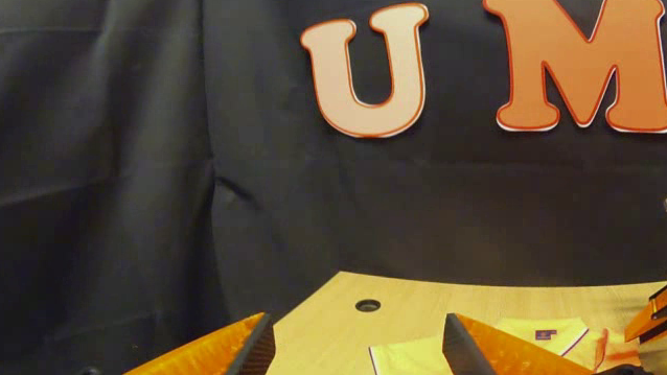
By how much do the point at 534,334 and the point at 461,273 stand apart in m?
0.282

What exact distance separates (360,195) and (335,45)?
1.339 feet

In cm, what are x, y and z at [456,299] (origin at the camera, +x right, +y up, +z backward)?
(25.5, -27.1, -63.7)

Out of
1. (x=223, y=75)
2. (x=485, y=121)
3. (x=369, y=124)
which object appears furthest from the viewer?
(x=223, y=75)

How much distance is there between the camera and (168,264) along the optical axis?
798 millimetres

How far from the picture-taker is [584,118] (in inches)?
19.24

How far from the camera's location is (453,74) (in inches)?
23.90

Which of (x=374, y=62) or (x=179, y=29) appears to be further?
(x=179, y=29)

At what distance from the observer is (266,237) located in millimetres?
909

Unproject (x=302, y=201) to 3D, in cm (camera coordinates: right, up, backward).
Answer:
(-7.9, -4.0, -85.0)

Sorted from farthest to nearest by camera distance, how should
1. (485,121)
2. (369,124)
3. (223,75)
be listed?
(223,75)
(369,124)
(485,121)

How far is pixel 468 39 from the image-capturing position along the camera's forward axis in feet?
1.868

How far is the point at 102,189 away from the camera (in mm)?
656

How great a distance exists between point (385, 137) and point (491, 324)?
1.603ft

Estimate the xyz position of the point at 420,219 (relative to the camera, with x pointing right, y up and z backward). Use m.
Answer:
(0.195, -0.084, -0.729)

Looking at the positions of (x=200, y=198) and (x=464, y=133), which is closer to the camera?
(x=464, y=133)

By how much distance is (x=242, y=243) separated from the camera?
91.0 centimetres

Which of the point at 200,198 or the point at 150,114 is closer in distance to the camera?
the point at 150,114

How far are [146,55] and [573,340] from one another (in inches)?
46.32

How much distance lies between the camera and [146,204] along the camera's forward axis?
0.756 m

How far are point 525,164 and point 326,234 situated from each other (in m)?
0.518

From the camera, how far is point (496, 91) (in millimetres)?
575

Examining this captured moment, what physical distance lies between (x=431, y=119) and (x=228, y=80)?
0.578 m
